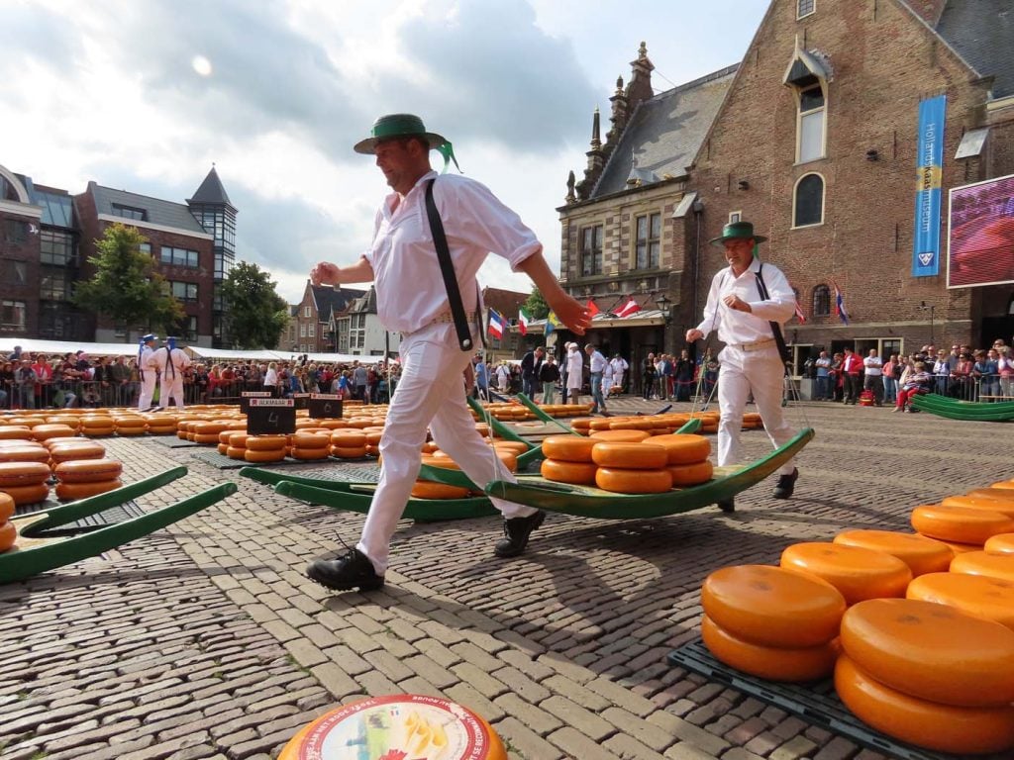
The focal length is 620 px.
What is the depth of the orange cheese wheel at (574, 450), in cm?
402.7
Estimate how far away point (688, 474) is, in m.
3.984
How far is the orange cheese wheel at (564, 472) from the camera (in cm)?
400.8
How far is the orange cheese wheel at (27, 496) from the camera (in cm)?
462.5
